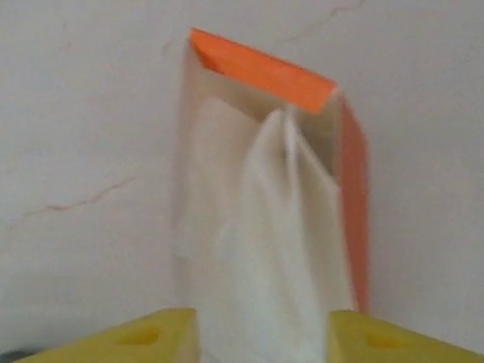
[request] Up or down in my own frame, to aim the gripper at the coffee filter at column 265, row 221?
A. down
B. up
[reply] A
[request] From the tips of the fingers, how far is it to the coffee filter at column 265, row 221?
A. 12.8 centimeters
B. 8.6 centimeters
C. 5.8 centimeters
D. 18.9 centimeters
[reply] B
